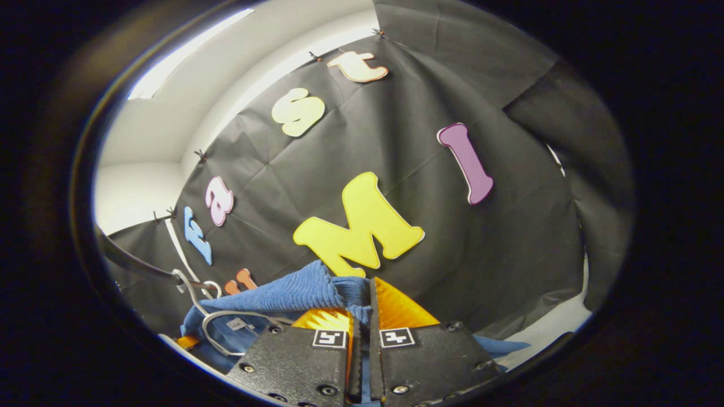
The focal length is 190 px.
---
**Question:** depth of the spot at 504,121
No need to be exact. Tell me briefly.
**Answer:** 48 cm.

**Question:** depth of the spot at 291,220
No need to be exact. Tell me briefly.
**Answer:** 57 cm or so.

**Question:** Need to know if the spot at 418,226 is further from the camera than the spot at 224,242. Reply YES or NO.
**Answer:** NO.

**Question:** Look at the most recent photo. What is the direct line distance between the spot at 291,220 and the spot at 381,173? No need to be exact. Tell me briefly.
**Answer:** Roughly 34 cm in a straight line.

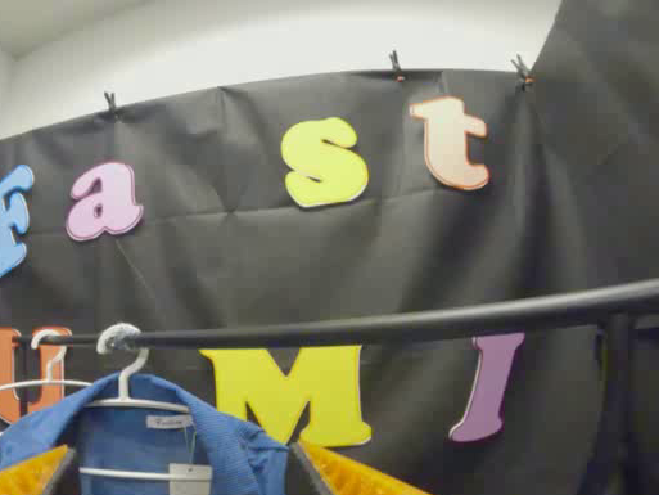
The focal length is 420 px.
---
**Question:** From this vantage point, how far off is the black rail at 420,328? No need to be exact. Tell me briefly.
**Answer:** Close to 24 cm.

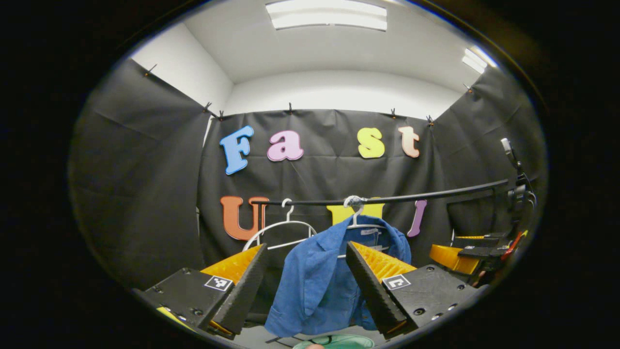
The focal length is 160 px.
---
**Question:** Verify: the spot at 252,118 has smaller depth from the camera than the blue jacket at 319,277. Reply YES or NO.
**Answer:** NO.

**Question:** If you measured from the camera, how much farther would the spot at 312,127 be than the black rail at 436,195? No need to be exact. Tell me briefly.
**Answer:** By about 69 cm.

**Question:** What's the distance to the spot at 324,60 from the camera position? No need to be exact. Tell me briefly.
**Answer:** 161 cm or so.

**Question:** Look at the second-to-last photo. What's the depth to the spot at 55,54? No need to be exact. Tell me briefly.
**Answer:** Around 152 cm.

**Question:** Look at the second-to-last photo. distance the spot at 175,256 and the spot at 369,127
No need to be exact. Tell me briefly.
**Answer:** Roughly 60 cm.

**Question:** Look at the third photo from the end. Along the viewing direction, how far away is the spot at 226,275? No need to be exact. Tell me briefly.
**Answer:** That's 63 cm.

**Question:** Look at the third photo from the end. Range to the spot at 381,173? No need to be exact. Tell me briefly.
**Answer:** 53 cm or so.

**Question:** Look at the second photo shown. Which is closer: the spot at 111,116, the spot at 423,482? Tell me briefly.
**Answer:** The spot at 423,482 is closer.

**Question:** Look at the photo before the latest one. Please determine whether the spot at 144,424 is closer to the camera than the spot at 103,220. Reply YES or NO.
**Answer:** YES.

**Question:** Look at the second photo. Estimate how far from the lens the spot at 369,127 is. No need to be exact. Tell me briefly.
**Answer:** Depth: 101 cm.

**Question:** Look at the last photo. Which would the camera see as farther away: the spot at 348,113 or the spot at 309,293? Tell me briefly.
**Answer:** The spot at 348,113 lies farther out.

